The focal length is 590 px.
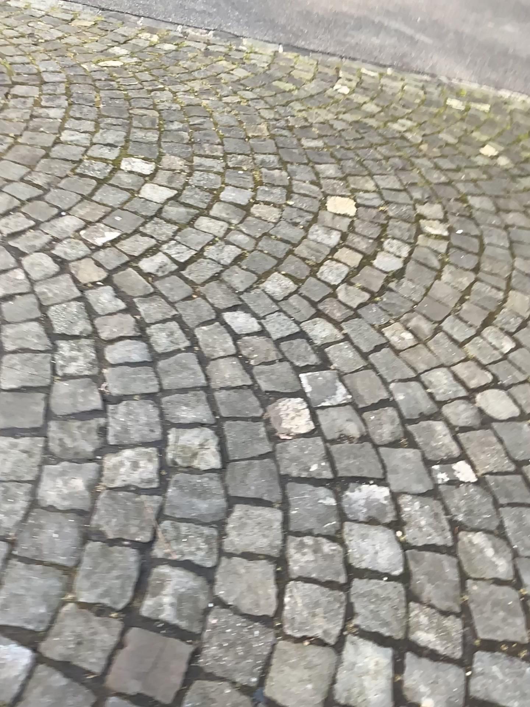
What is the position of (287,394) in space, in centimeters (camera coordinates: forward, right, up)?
(129, 5, -11)

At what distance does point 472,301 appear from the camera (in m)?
1.67

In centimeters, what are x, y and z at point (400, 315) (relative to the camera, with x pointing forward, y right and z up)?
(157, 37, 8)

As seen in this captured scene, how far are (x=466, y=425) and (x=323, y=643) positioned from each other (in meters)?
0.62

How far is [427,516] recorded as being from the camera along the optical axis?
1.13m

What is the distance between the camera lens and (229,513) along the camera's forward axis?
1.05 metres

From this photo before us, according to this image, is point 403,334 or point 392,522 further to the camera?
point 403,334

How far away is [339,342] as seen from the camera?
4.74ft

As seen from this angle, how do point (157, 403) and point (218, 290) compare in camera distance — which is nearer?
point (157, 403)

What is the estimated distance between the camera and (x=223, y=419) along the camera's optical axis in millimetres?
1206

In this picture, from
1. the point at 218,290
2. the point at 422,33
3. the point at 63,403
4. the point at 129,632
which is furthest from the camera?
the point at 422,33

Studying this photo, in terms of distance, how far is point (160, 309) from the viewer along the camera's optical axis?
4.61 feet

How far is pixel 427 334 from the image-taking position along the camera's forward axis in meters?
1.54

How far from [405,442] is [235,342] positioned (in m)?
0.45

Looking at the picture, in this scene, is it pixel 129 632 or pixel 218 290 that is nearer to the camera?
pixel 129 632

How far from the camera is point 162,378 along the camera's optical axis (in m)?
1.25

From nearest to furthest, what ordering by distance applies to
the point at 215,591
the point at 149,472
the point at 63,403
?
1. the point at 215,591
2. the point at 149,472
3. the point at 63,403

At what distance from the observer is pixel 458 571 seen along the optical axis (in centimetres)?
105

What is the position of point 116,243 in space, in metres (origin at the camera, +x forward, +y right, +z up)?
(1.55, -0.39, 0.27)

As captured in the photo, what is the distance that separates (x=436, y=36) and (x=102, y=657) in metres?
3.80

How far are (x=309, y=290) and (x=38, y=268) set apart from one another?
0.69m

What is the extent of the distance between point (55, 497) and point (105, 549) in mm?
137

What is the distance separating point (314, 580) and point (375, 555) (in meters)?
0.13
